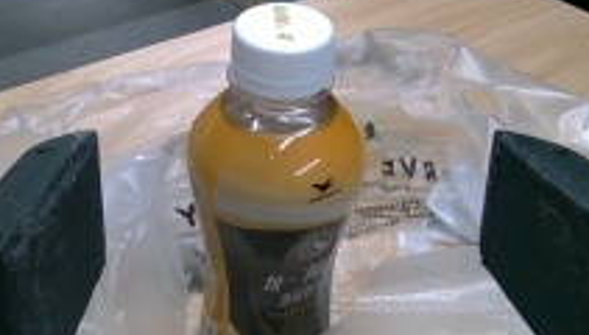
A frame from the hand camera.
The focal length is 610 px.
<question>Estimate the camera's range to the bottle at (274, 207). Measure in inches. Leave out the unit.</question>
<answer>7.2</answer>
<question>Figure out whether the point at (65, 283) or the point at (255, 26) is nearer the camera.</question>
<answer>point at (65, 283)</answer>
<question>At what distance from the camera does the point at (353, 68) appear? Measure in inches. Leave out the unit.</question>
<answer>12.7</answer>
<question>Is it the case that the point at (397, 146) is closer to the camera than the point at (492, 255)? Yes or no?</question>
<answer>no</answer>
